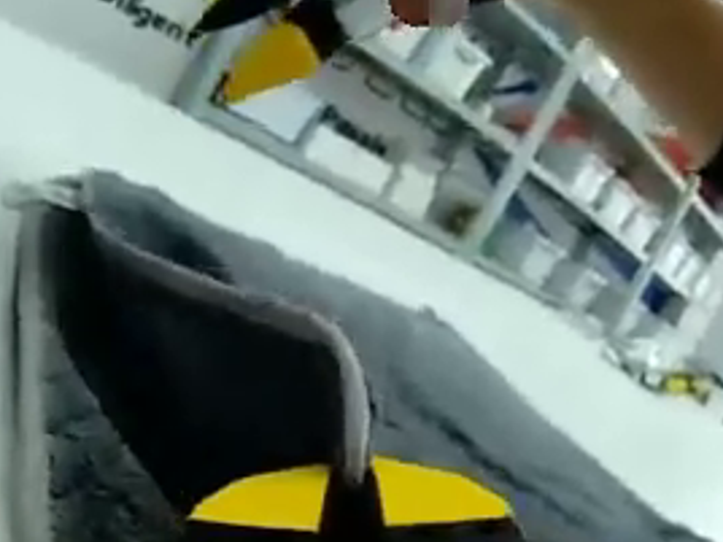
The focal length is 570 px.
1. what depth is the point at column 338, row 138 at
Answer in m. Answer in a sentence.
From the viewpoint of this photo, the point at column 338, row 138 is 2.610 meters away.
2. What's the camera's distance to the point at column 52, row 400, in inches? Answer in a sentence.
From the lens, the point at column 52, row 400 is about 5.2 inches away.
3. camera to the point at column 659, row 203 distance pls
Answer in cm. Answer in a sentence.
The depth of the point at column 659, row 203 is 406.1 centimeters.
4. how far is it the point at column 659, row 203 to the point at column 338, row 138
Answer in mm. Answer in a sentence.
Taking depth into account, the point at column 659, row 203 and the point at column 338, row 138 are 2857 millimeters apart.
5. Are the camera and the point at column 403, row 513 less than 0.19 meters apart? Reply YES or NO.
YES
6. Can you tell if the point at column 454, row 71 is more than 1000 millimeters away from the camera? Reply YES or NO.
YES
